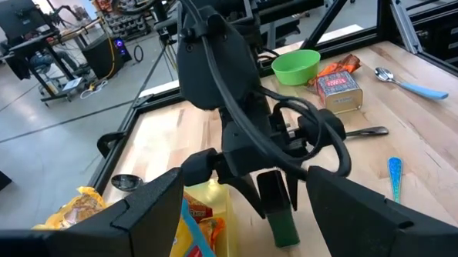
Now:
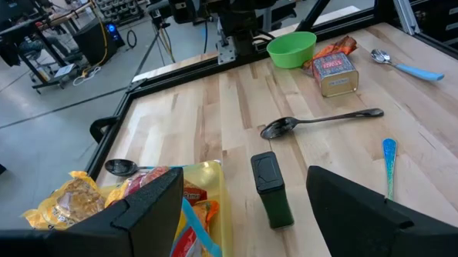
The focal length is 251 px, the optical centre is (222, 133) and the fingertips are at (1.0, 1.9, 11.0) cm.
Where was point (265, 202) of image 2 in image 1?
[271, 221]
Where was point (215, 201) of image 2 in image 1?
[221, 218]
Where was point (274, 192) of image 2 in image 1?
[279, 211]
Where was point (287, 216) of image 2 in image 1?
[293, 236]
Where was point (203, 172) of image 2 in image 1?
[208, 189]
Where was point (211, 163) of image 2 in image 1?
[217, 180]
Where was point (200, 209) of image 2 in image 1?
[206, 227]
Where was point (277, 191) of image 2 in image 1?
[283, 211]
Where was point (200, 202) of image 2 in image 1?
[205, 220]
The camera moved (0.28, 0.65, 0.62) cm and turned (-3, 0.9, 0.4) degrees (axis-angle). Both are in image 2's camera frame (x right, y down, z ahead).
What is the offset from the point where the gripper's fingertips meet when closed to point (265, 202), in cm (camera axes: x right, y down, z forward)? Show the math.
In image 1: (271, 221)
Lens distortion: small
With the camera's turn undone = (271, 221) rotated by (3, -0.9, -0.4) degrees = (267, 206)
Disparity in y = 206 - 202 = 4 px, too small to triangulate
Depth ≈ 28.1 cm
Right of the camera ≈ 4.8 cm
Down from the camera ≈ 7.9 cm
Offset = (right, down, depth) - fingertips = (4.8, 7.9, 28.1) - (1.0, 1.9, 11.0) = (3.8, 6.0, 17.1) cm
If I closed now, would that point be between the fingertips? no
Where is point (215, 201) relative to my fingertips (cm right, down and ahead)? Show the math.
In image 1: (221, 218)
Lens distortion: small
With the camera's turn undone = (221, 218) rotated by (3, -0.9, -0.4) degrees = (218, 204)
Disparity in x = 218 - 215 = 3 px, too small to triangulate
Depth ≈ 35.5 cm
Right of the camera = (x - centre x) * depth / focal length = (215 - 222) * 35.5 / 251 = -1.0 cm
Down from the camera = (y - centre y) * depth / focal length = (201 - 133) * 35.5 / 251 = 9.6 cm
Offset = (right, down, depth) - fingertips = (-1.0, 9.6, 35.5) - (1.0, 1.9, 11.0) = (-2.0, 7.7, 24.5) cm
If I closed now, would that point be between the fingertips? no
